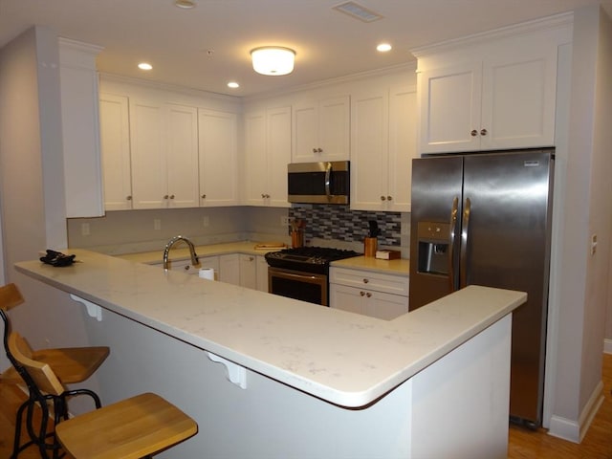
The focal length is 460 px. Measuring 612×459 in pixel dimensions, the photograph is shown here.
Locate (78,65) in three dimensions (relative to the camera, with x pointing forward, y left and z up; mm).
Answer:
(3029, 1510, 1090)

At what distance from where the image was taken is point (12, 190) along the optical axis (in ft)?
10.4

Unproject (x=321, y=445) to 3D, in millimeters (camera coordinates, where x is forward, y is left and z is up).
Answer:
(1376, -48, -651)

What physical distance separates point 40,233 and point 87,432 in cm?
181

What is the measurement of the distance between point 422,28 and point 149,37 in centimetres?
169

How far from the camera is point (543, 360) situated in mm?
2703

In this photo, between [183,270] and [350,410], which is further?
[183,270]

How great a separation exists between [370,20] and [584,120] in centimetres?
131

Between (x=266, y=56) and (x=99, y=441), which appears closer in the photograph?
(x=99, y=441)

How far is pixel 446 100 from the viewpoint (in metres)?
3.06

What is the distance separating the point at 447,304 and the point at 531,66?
1.81m

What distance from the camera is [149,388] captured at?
2.10 meters

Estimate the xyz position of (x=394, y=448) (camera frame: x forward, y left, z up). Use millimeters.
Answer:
(1214, -236, -582)

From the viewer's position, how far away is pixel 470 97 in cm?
294

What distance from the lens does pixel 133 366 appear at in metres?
2.18

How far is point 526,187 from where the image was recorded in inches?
102

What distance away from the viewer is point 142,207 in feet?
13.3

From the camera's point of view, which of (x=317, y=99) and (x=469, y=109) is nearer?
(x=469, y=109)

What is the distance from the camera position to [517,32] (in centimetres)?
270

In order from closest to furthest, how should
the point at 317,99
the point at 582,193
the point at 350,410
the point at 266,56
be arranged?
the point at 350,410 → the point at 582,193 → the point at 266,56 → the point at 317,99

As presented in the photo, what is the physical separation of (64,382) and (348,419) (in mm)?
1330

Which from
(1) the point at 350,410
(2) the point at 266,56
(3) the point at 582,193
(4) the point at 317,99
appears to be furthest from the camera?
(4) the point at 317,99

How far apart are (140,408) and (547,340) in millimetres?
2297
